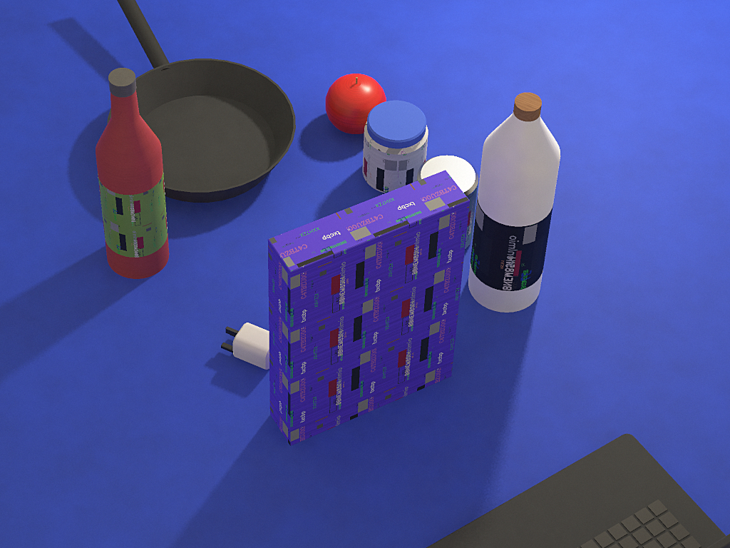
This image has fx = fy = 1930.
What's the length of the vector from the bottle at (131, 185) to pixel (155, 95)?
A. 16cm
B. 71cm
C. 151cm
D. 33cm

D. 33cm

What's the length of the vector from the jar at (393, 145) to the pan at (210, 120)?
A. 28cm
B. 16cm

A. 28cm

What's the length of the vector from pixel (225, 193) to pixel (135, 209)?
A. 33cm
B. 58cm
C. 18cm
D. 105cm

C. 18cm

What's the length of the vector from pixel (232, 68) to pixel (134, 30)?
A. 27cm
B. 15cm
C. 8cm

B. 15cm

